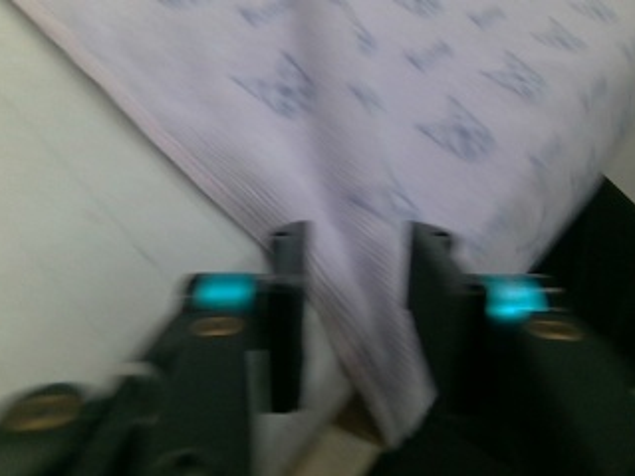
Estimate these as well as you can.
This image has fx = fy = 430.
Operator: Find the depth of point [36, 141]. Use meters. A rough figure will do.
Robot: Approximately 0.12 meters.
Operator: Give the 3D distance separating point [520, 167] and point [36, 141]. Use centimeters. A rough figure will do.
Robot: My estimate is 16 centimeters.
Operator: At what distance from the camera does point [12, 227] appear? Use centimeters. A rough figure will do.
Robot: It's about 11 centimeters away.
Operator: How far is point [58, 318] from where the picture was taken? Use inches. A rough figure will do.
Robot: Close to 4 inches.
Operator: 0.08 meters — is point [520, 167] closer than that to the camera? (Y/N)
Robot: N.
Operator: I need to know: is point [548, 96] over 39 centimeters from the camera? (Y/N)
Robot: N.
